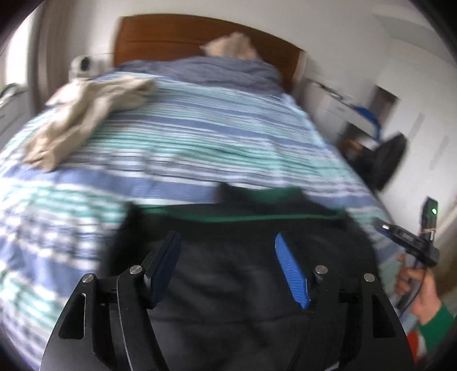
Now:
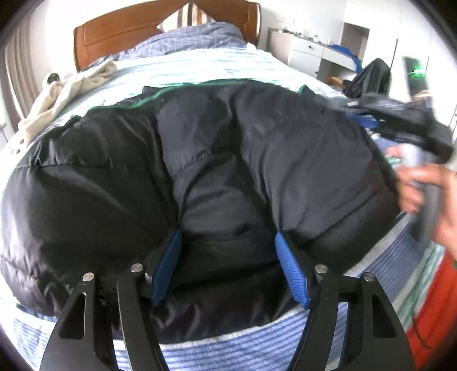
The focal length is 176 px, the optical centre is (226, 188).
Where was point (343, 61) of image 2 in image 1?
[366, 127]
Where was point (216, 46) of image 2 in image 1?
[256, 89]
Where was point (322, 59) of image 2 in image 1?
[347, 122]
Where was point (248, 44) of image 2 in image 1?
[285, 94]
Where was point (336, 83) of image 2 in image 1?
[353, 147]
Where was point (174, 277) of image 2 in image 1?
on the gripper
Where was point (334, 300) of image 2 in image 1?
on the gripper
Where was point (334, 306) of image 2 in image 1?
on the gripper
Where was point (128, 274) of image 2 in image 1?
on the gripper
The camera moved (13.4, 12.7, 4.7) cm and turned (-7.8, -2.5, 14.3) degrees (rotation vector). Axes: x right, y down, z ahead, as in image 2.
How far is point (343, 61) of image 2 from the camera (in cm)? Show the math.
In image 1: (366, 127)
Lens distortion: too large to triangulate
Depth by eye ≈ 130.2 cm
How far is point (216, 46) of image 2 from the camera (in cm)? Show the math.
In image 1: (256, 89)
Lens distortion: too large to triangulate
Depth by eye ≈ 97.6 cm
